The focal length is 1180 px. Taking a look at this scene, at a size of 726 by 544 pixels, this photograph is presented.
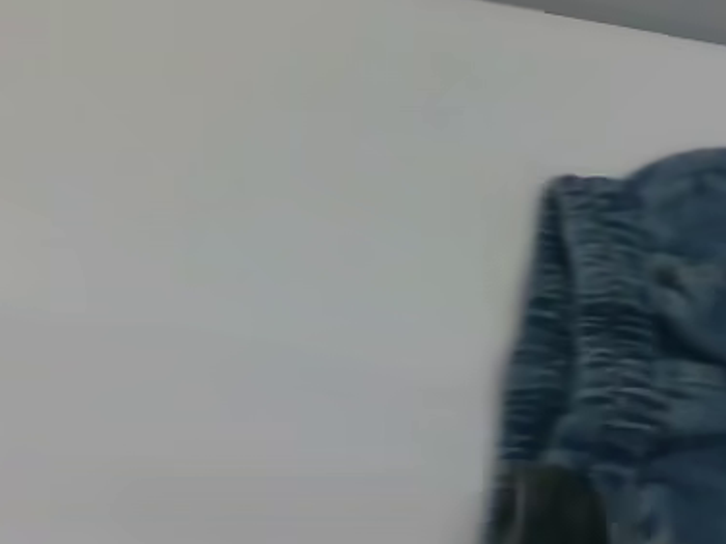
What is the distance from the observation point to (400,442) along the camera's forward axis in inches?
19.26

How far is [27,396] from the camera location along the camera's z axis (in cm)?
48.4

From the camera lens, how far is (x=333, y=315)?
524 mm

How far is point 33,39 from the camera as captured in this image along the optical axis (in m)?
0.609

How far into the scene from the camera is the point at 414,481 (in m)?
0.479

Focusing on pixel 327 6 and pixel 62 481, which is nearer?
pixel 62 481

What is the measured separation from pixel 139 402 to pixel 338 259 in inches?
4.49

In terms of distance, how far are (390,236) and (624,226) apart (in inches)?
4.43

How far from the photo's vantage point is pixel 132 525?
455 millimetres

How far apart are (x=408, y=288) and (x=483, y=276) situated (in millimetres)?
37

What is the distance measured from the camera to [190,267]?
53.3 centimetres

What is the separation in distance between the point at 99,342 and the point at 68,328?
0.014 meters

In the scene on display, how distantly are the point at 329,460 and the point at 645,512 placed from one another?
0.130 meters

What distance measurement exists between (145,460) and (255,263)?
109mm

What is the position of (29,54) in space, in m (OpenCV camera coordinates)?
(-0.164, -0.108, 0.602)

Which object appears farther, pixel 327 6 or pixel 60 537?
pixel 327 6

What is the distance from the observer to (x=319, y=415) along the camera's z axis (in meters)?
0.493

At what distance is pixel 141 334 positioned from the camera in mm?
508

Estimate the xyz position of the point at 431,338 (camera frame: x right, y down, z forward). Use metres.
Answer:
(0.030, 0.030, 0.522)

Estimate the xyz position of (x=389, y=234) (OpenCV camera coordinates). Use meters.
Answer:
(0.012, -0.018, 0.556)
